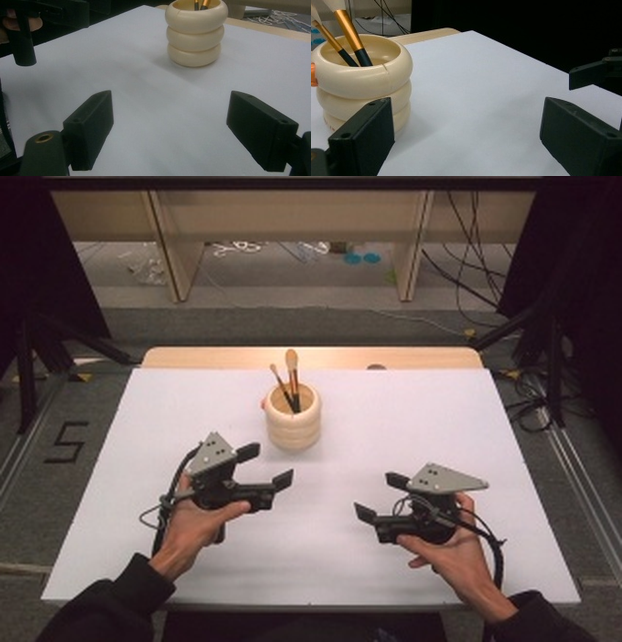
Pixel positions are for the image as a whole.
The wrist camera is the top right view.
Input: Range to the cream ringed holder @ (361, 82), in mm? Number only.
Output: 171
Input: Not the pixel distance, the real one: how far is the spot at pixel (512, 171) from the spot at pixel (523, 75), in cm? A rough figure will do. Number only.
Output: 26
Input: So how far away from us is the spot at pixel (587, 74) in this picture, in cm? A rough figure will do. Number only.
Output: 22
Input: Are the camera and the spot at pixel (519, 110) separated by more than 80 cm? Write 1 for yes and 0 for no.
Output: 0
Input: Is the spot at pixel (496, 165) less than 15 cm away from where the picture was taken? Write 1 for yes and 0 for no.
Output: 0
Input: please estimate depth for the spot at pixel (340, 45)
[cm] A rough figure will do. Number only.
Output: 22
